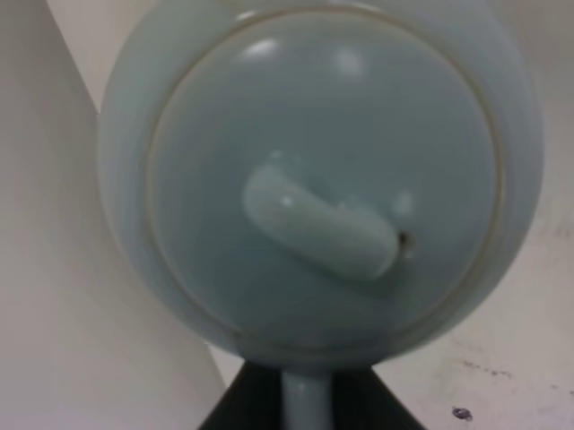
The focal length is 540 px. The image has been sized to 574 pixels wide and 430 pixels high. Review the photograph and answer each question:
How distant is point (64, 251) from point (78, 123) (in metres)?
0.107

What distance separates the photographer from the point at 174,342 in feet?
1.557

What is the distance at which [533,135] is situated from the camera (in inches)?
7.00

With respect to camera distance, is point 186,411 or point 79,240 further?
point 186,411

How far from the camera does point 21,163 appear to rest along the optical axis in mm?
360

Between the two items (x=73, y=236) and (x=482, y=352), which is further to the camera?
(x=73, y=236)

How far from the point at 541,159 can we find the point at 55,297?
35.5 cm

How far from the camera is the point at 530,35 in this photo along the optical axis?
0.165m

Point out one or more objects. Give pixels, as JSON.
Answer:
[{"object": "blue porcelain teapot", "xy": [314, 179]}]

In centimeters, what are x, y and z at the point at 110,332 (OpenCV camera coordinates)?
(-14.7, 9.3, 44.6)

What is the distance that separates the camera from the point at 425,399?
0.300 metres

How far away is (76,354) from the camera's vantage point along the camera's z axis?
0.434 metres

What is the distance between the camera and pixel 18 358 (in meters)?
0.404

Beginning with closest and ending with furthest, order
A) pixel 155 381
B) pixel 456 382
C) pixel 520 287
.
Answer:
pixel 520 287, pixel 456 382, pixel 155 381

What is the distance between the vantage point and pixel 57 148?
36.0 cm

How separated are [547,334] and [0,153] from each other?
33.0 centimetres

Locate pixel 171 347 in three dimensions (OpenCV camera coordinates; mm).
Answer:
(-104, 112, 476)

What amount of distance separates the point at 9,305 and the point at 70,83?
0.176 m
